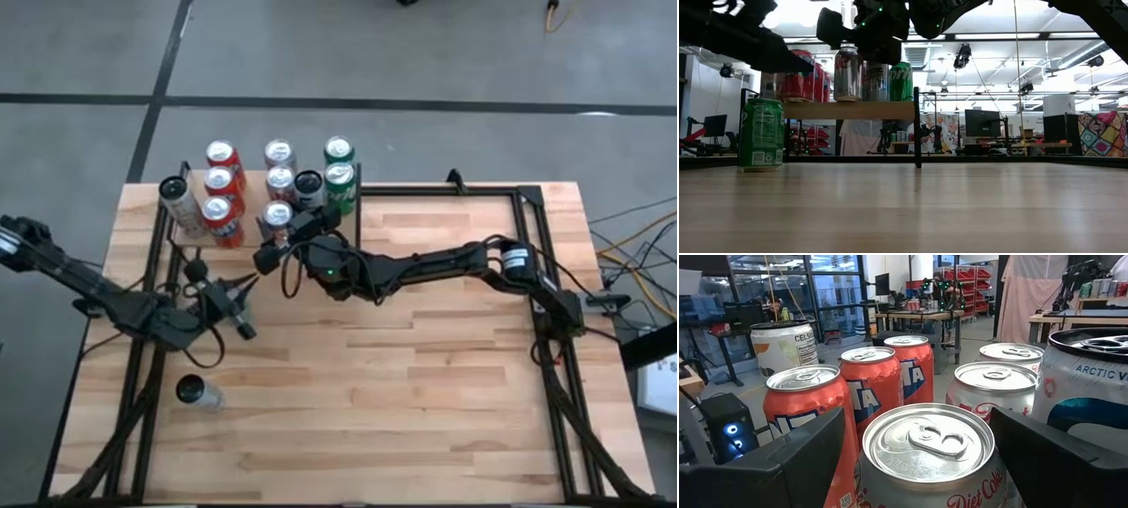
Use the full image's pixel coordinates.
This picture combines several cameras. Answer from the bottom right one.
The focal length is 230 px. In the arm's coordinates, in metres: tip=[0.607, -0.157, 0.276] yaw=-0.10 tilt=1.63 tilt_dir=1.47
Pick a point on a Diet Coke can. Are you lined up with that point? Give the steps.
Diet Coke can: pixel (929, 445)
Going straight down, the gripper lands at: (924, 424)
Offset right in the image ≈ 0.001 m
Offset up in the image ≈ -0.015 m
Image right, in the arm's axes = (cos(yaw), sin(yaw)) = (cos(-0.10), sin(-0.10)) = (0.995, -0.100)
Image up, in the arm's axes = (-sin(yaw), cos(yaw)) = (0.100, 0.995)
Move = offset right * image right + offset up * image up = 0.001 * (0.995, -0.100) + (-0.015) * (0.100, 0.995) = (-0.001, -0.015) m
New position = tip + move = (0.607, -0.157) + (-0.001, -0.015) = (0.606, -0.172) m
Length of the move = sqrt((-0.001)^2 + (-0.015)^2) = 0.015 m
Lined up (within 0.02 m)? 0.015 < 0.02, so yes
